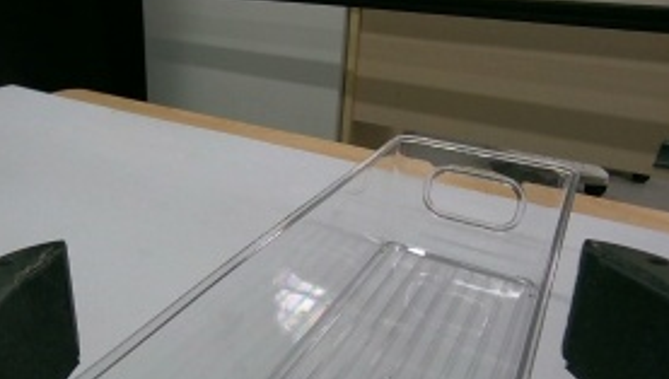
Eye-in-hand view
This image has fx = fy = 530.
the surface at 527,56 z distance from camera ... 1.36 m.
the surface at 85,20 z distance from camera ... 1.53 m.
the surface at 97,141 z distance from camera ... 0.49 m.
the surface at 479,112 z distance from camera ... 1.47 m.
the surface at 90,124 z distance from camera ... 0.54 m.
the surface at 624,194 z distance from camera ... 1.97 m.
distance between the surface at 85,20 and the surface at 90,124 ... 1.19 m.
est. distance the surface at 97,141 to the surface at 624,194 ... 1.94 m.
